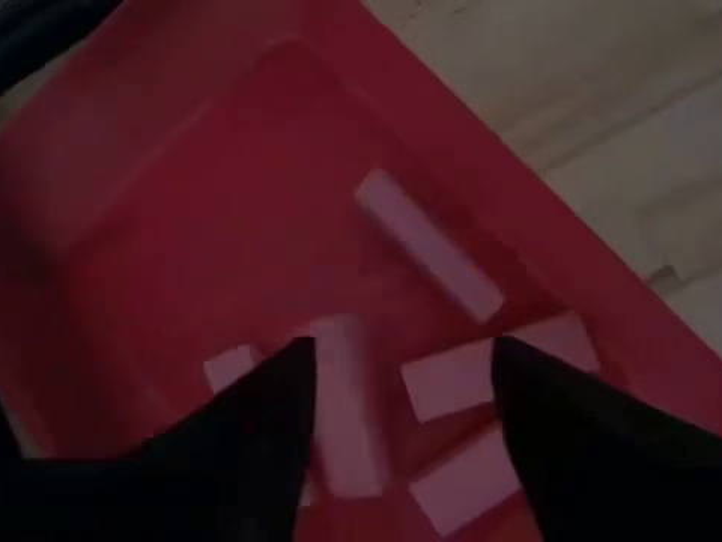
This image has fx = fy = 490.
Of point <685, 303> and point <188, 178>, is the latter farther from the camera?
Answer:
yes
What distance is point <482, 63> from the camera at?
Answer:
0.226 m
From the camera's point of view, is point <706, 27> more than 0.4 m away?
Answer:
no
Point <71, 207> is how far from the camera?
Answer:
0.235 m
How far is point <468, 345> from me, looking through this camera?
Answer:
0.206 m
Estimate the distance between the camera and point <375, 410>.
Answer:
0.213 m
What's the as-the-crow-flies distance from point <375, 410> to point <706, 27>?
Answer:
0.222 m
